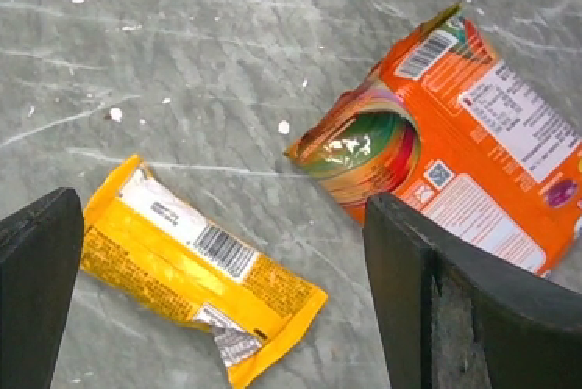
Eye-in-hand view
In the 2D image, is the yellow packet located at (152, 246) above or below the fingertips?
below

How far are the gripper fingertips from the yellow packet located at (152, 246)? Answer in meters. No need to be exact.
0.17 m

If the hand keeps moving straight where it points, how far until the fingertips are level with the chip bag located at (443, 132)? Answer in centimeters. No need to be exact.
12 cm

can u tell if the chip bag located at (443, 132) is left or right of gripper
right

